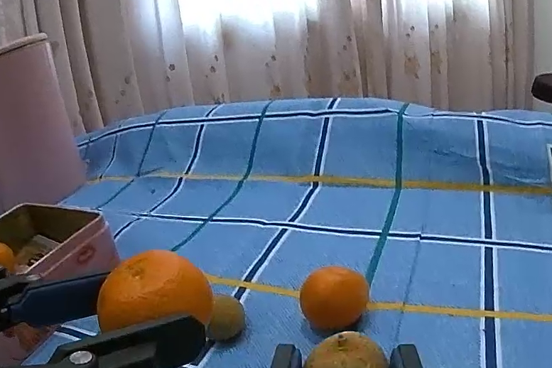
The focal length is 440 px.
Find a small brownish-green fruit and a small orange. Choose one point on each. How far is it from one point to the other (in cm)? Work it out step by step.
Small brownish-green fruit: at (227, 317), depth ~ 23.2 cm
Small orange: at (335, 296), depth ~ 22.8 cm
Gap across the image ~ 6.1 cm
Depth gap = 23.2 - 22.8 = 0.4 cm
Straight-line distance = sqrt(gap across the image**2 + depth gap**2) = sqrt(6.1**2 + 0.4**2) = 6.1 cm
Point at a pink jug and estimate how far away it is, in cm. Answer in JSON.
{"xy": [3, 111], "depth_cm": 38.9}
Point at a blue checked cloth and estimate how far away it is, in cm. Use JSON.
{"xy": [479, 253], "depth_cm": 28.7}
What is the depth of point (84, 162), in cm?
55.0
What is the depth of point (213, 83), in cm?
119.3
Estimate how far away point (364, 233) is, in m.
0.326
